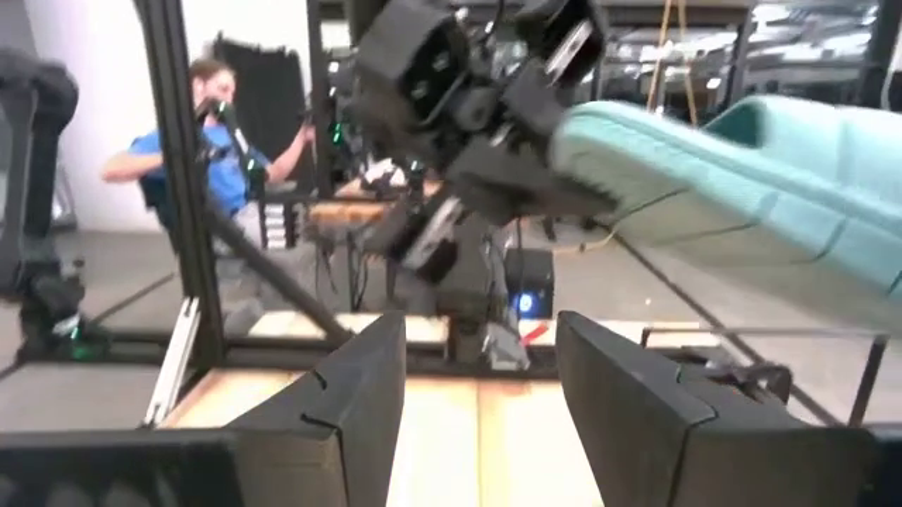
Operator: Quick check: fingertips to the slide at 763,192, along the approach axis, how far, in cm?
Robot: 4.7
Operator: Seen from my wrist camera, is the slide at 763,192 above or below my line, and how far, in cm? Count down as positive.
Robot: -2.2
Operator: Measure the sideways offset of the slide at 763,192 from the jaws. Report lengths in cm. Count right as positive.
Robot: +9.0
